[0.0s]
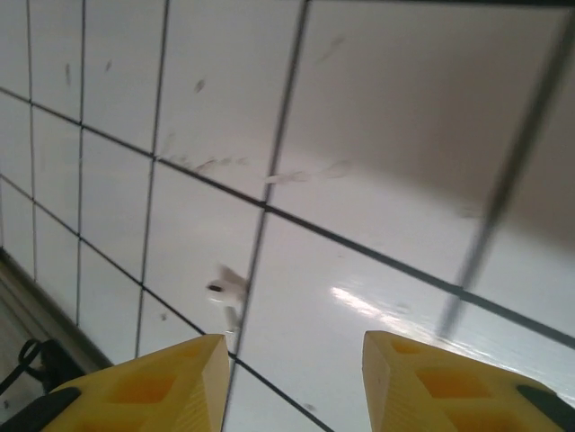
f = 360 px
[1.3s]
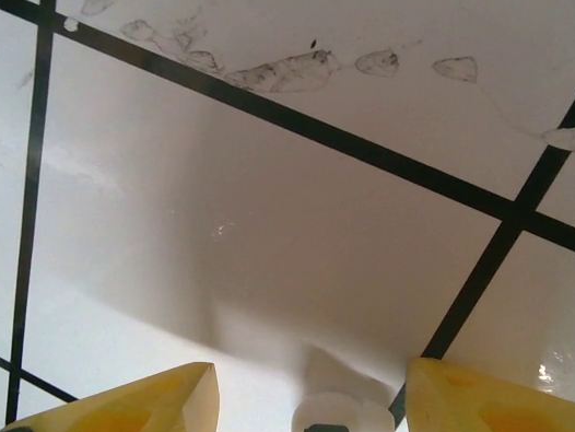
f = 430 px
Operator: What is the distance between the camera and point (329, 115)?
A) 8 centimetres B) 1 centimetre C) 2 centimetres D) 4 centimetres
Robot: A
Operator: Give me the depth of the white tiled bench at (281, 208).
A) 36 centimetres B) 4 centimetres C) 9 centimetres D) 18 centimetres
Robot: C
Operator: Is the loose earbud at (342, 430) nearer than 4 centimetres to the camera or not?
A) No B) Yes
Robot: A
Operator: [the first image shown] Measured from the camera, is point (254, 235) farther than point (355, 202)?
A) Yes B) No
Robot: A
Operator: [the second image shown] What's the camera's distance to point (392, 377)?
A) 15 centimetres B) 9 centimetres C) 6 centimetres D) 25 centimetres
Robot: B
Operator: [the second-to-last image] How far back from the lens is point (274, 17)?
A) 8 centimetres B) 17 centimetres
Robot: B
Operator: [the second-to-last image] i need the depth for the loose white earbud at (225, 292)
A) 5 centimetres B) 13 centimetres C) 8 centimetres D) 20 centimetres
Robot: D
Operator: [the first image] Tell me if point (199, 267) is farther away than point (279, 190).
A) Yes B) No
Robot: A
